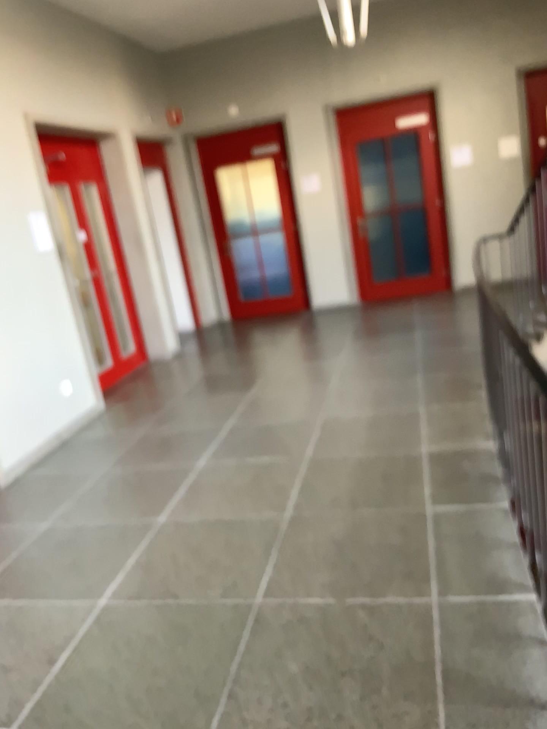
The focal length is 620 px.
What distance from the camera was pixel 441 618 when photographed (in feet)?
7.24

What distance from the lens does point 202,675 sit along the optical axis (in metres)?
2.12

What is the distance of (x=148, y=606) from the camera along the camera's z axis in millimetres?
2539

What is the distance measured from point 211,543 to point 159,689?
89cm

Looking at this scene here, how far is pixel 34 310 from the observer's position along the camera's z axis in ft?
15.4

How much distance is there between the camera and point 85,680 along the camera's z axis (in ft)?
7.19

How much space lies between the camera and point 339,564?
2625mm

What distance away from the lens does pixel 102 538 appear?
3.15 m

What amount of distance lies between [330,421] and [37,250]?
104 inches

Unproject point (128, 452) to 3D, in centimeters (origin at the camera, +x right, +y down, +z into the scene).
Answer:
(-101, 63, 428)

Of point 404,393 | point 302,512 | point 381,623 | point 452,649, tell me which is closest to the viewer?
point 452,649

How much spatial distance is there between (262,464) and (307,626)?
4.94 feet

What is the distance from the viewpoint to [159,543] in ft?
9.88

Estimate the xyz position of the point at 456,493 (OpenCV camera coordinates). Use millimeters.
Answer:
(886, 637, 3027)

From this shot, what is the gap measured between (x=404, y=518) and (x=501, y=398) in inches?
27.8

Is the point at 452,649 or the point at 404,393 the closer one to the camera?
the point at 452,649

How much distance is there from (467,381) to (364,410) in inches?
33.6

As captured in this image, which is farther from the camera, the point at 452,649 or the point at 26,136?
the point at 26,136

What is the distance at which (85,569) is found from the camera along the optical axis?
289 centimetres

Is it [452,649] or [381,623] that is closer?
[452,649]

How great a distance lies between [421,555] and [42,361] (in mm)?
3321

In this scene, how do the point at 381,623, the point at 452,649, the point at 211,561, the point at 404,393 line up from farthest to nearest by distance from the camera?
1. the point at 404,393
2. the point at 211,561
3. the point at 381,623
4. the point at 452,649

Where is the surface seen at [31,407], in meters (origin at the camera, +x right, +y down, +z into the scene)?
(-1.78, 0.33, 4.52)
